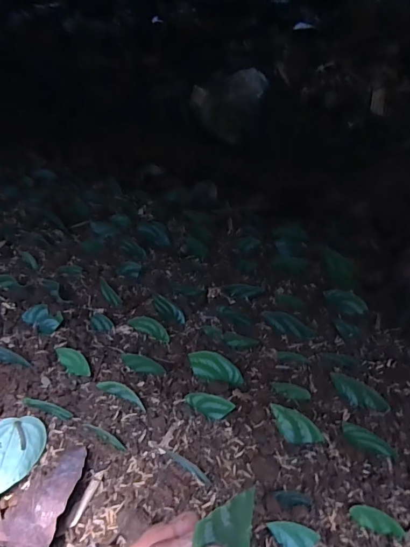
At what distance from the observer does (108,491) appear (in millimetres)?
287

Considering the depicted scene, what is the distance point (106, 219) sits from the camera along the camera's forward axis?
0.598m

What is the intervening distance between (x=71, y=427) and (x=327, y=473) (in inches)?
8.56

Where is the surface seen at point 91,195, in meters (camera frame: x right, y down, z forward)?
(-0.195, -0.134, 0.654)

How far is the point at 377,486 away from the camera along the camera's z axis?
29.3 centimetres

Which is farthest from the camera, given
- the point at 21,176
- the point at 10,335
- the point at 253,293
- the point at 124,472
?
the point at 21,176

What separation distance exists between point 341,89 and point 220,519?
0.620m

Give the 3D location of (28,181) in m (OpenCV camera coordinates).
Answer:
(-0.311, -0.162, 0.669)

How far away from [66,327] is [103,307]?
0.047 meters

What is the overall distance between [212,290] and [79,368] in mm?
176

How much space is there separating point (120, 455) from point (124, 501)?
40 millimetres

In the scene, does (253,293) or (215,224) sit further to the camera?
(215,224)

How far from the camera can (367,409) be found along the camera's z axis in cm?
34.7

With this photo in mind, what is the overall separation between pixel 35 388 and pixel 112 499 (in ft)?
0.445

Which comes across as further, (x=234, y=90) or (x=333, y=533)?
(x=234, y=90)

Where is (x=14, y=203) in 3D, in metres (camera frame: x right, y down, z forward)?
(-0.304, -0.112, 0.608)

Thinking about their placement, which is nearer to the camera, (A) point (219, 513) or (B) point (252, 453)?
(A) point (219, 513)

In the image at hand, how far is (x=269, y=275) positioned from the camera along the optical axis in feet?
1.575

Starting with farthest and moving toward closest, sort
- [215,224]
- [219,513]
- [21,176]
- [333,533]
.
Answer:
1. [21,176]
2. [215,224]
3. [333,533]
4. [219,513]

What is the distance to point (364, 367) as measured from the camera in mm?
380

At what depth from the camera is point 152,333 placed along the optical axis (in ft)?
1.334

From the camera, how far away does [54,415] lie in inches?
13.44

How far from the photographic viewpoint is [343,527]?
27.4cm
